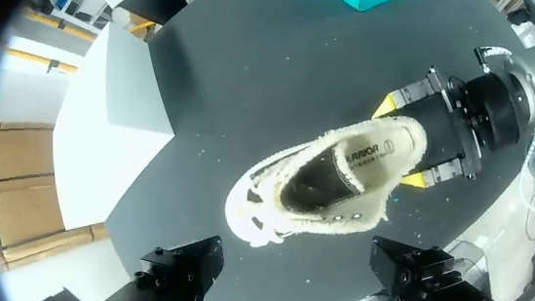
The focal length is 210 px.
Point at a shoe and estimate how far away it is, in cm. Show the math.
Location: (329, 184)
Edge pixels: (315, 140), (342, 233)
Span in pixels = √((342 - 315)² + (233 - 140)²) = 97 px
Actual span ≈ 8.2 cm
Depth = focal length · actual span / span in pixels = 210 · 8.2 / 97 = 17.8 cm
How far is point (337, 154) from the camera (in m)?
0.181
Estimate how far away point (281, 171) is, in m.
0.188
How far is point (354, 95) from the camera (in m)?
0.259
